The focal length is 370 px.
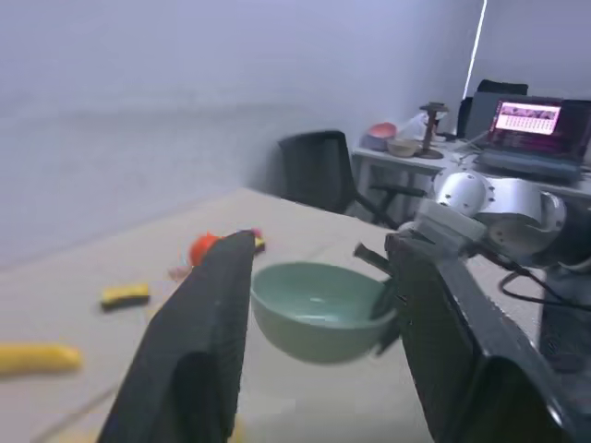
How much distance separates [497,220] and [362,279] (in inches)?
5.16

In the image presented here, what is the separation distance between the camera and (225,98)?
0.892 meters

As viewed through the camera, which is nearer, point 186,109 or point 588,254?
point 588,254

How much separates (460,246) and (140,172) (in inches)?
26.85

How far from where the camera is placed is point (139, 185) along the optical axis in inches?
31.12

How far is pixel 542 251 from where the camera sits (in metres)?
0.333

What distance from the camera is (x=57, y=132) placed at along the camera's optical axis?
0.640 meters

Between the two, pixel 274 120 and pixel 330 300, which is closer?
pixel 330 300

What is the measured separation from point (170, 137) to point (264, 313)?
64.9cm

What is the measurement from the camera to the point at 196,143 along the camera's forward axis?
2.841ft

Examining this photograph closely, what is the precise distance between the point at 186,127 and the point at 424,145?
106.7 centimetres

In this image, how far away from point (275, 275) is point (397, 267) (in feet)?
0.856

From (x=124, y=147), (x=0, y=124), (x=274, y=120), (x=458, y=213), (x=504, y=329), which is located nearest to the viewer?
(x=504, y=329)

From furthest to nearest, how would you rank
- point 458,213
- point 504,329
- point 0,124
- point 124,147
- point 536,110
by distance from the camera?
point 536,110
point 124,147
point 0,124
point 458,213
point 504,329

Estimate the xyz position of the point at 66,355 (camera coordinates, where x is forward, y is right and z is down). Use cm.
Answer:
(42.5, -27.0, 15.8)

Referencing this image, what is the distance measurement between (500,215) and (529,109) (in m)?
1.354

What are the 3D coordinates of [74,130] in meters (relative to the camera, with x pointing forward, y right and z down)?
(0.660, -0.405, -0.170)

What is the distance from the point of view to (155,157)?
800mm

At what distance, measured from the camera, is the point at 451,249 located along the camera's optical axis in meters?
0.308

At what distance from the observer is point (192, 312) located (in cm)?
6.4

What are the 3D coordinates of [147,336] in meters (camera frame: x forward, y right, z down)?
(0.063, -0.026, 0.020)

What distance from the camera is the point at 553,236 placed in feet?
1.062

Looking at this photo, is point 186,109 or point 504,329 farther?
point 186,109
